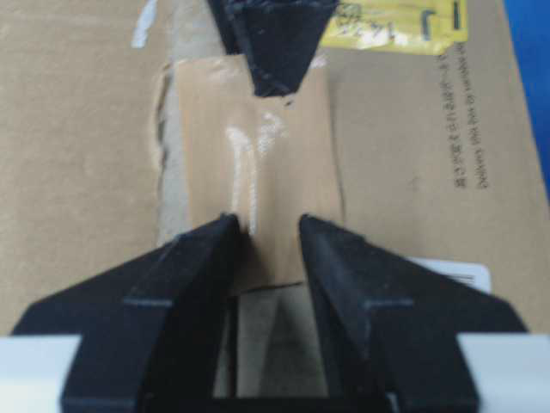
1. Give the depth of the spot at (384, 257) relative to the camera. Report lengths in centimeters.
12.3 centimeters
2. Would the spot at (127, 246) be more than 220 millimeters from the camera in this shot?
no
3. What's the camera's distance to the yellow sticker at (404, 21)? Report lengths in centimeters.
21.3 centimeters
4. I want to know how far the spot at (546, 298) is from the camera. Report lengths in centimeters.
17.5 centimeters
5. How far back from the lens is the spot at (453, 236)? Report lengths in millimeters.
182 millimeters
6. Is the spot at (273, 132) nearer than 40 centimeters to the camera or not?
yes
